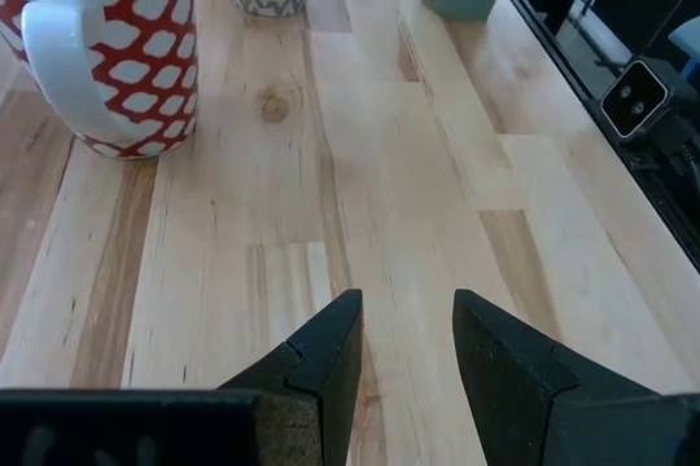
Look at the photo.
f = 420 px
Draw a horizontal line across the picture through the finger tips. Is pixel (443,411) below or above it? below
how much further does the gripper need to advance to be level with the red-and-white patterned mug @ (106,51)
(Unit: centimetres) 9 centimetres
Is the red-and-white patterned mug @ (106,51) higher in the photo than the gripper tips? yes
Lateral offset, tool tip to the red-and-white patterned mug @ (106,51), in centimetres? 12 centimetres to the left
